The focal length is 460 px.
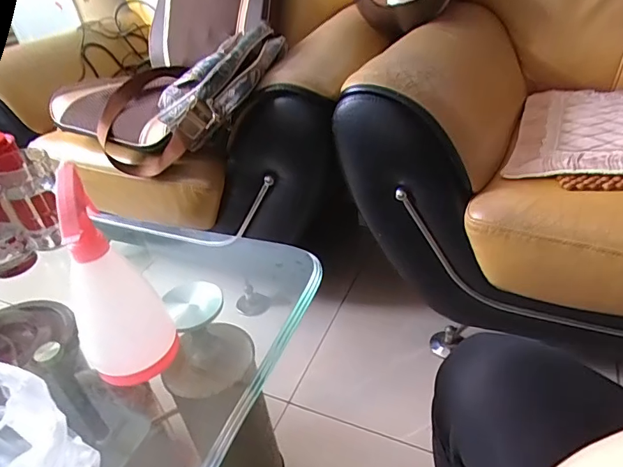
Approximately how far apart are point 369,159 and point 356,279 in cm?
39.4

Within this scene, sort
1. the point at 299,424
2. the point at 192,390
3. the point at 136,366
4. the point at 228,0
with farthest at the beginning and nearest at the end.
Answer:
the point at 228,0, the point at 299,424, the point at 192,390, the point at 136,366

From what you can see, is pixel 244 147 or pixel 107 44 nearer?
pixel 244 147

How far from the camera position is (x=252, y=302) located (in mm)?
1191

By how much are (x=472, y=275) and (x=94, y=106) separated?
90.5cm

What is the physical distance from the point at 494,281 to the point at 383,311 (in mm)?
397

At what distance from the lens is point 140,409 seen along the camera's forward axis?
2.428 ft

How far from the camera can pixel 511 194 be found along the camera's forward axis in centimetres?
70.2

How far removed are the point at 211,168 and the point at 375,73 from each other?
405 millimetres

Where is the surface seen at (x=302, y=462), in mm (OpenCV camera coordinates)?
(-16, 415, 827)

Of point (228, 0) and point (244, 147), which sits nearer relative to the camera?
point (244, 147)

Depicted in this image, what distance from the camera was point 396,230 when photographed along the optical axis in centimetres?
84.4

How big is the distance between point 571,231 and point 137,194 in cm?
84.7

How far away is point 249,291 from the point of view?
1.190 m

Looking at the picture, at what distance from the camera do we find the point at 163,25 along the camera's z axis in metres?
1.272

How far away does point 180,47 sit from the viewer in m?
1.245

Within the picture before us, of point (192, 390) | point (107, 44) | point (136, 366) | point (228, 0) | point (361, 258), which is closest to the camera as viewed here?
point (136, 366)

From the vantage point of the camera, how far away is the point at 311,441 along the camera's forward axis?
2.811 feet

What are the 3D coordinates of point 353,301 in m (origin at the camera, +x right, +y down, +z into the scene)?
(0.103, 0.168, 1.126)

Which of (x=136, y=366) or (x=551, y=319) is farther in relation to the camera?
(x=551, y=319)

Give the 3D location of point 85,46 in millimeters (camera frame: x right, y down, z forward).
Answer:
(-676, -559, 1368)

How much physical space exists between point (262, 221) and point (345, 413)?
43.4 centimetres

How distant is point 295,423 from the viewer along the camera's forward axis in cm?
89.6
